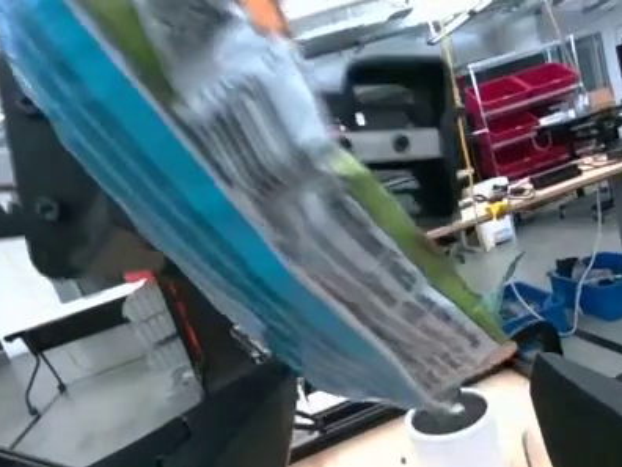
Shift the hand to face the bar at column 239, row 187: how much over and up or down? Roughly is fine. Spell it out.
left: twenty-nine millimetres, up: forty-three millimetres

